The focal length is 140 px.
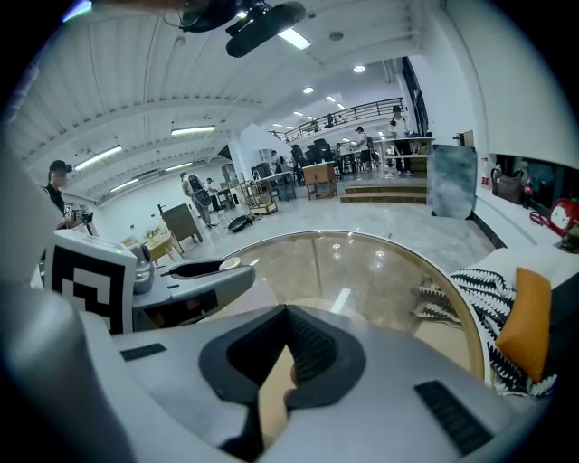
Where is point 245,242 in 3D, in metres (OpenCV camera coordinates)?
(-0.558, 0.089, 1.676)

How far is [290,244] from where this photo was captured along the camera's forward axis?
15.02 inches

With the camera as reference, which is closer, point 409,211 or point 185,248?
point 409,211

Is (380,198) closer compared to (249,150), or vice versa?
(380,198)

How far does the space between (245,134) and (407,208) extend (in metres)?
5.079

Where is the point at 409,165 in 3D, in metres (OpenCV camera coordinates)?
(2.626, -1.540, 2.254)

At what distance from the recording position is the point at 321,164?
250.0 cm

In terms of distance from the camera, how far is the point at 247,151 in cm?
415.1

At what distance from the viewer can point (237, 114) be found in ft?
9.215

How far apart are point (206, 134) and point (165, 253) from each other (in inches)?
155.56

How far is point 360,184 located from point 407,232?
1.705 metres

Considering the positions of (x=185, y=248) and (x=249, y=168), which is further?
(x=249, y=168)

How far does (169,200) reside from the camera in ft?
12.799

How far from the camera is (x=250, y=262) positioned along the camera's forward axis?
1.353 feet

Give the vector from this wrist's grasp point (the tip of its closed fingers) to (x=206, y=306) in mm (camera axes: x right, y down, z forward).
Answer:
(-65, 8, -6)

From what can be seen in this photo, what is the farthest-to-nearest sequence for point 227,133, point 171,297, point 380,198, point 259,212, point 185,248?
1. point 227,133
2. point 259,212
3. point 185,248
4. point 380,198
5. point 171,297

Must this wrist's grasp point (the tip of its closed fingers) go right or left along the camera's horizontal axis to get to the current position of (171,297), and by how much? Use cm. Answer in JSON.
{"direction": "left", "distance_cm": 8.4}

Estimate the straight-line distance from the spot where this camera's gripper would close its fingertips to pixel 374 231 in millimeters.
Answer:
1344

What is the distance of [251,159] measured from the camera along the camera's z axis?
4.290 meters

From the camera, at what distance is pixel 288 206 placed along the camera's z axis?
2.931 m

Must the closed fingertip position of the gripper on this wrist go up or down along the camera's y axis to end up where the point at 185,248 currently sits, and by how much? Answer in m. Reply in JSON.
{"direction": "down", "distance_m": 0.171}

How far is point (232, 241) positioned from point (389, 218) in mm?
1999

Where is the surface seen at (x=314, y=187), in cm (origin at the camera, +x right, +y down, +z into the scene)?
(58.0, -114.7, 313.0)

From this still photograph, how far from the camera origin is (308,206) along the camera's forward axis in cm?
253.7

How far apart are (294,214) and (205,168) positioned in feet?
14.370

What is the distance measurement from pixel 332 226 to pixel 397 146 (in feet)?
7.859

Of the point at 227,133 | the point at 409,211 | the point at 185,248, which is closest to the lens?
the point at 409,211
